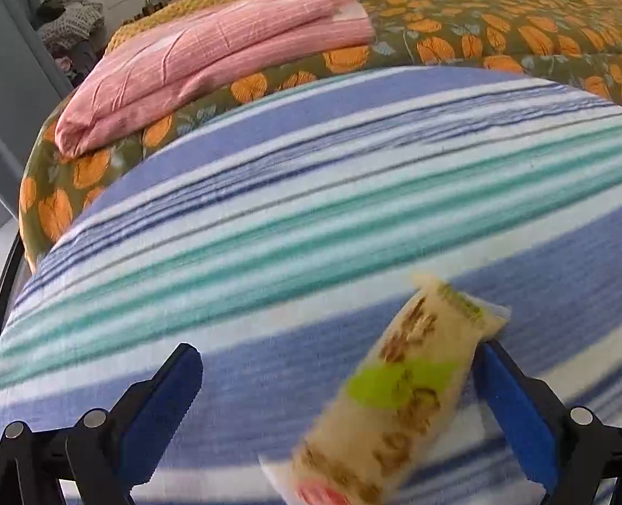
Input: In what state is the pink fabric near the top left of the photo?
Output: The pink fabric is folded.
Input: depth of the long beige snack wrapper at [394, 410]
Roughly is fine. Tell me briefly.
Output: Somewhere near 9 cm.
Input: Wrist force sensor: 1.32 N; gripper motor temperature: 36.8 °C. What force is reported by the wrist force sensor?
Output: 1.32 N
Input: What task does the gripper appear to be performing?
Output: Grasping or releasing a wrapped item
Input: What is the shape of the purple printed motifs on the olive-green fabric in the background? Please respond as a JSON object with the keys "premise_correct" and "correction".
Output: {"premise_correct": false, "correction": "The printed motifs on the olive-green fabric are orange, not purple."}
